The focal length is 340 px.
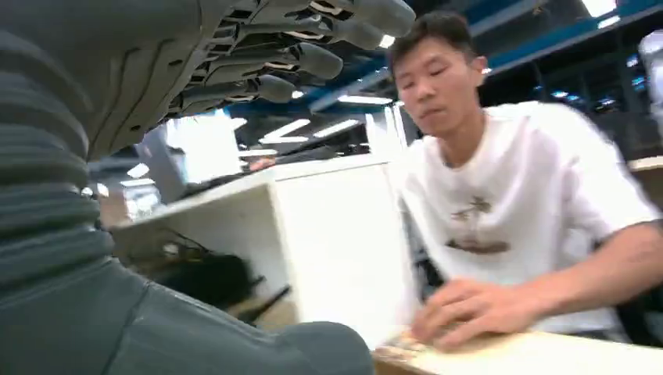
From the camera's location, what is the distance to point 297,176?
0.376 meters

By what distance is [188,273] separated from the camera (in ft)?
2.294

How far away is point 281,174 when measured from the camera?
0.364 metres

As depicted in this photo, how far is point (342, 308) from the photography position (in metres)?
0.390

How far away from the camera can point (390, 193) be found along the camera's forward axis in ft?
1.546

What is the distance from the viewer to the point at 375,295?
16.73 inches

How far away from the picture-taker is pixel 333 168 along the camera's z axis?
41.0cm

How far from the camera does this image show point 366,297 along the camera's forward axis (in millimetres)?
415

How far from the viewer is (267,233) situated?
2.265 ft
